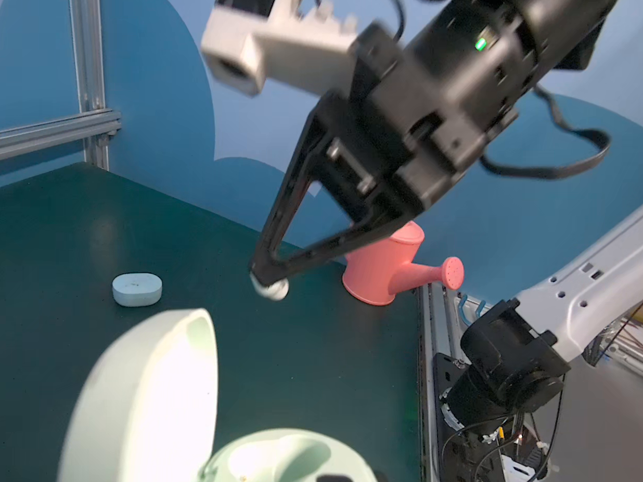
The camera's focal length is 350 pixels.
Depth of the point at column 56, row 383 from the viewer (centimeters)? 29.5 cm.
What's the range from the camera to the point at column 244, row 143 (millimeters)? 633 mm or so.
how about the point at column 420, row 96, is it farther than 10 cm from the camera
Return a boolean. true
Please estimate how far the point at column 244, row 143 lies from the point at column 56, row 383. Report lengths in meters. Roughly 0.456 m in a straight line.
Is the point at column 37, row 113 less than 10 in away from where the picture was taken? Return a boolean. false
